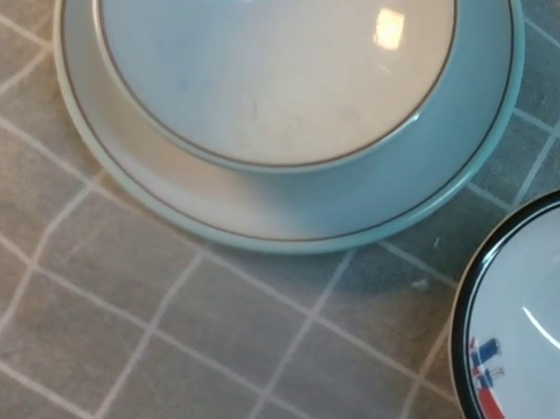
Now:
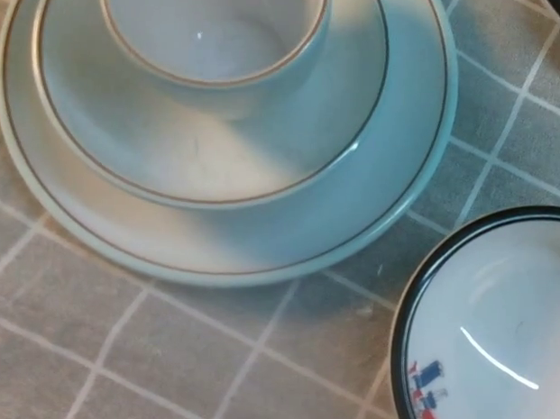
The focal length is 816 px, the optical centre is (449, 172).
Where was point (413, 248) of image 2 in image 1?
[472, 221]
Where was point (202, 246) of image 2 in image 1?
[259, 210]
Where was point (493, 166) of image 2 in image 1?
[557, 139]
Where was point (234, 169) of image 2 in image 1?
[294, 134]
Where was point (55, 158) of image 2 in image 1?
[113, 114]
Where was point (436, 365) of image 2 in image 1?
[493, 343]
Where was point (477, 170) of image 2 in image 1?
[540, 143]
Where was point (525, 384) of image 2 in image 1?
out of view
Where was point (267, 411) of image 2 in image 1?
[319, 380]
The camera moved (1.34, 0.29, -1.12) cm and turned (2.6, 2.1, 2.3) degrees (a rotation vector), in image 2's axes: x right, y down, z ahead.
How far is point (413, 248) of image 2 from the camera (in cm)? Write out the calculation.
In image 1: (472, 221)
Lens distortion: small
With the camera's turn undone = (472, 221) rotated by (-2.6, -2.1, -2.3) degrees = (445, 258)
Parallax in x = 445 - 413 = 32 px
Pixels from centre = 445 - 449 = -4 px
Depth = (focal length × move right - pixels from centre × move ahead) / parallax = (816 × 1.34 - (-4) × (-1.12)) / 32 = (1093.44 - 4.48) / 32 = 1088.96 / 32 = 34.0 cm
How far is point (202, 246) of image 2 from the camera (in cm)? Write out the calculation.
In image 1: (259, 210)
Lens distortion: small
With the camera's turn undone = (259, 210) rotated by (-2.6, -2.1, -2.3) degrees = (229, 256)
Parallax in x = 229 - 202 = 27 px
Pixels from centre = 229 - 449 = -220 px
Depth = (focal length × move right - pixels from centre × move ahead) / parallax = (816 × 1.34 - (-220) × (-1.12)) / 27 = (1093.44 - 246.4) / 27 = 847.04 / 27 = 31.4 cm
